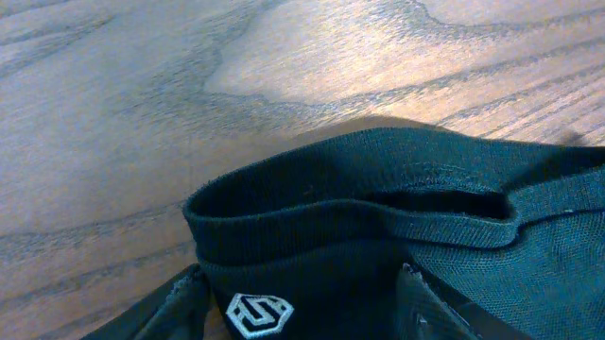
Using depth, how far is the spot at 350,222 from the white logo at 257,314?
3.9 cm
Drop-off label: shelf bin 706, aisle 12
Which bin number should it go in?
Bin 706
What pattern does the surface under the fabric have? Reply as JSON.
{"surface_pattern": "wood grain"}
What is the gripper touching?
The dark gripper tips at the bottom edge appear to be touching a dark green-blue fabric.
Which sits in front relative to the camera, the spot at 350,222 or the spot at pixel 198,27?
The spot at 350,222
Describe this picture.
A folded piece of dark green-blue fabric lies on a wood-grain surface, with dark, blurry gripper tips and a white logo at the bottom edge.
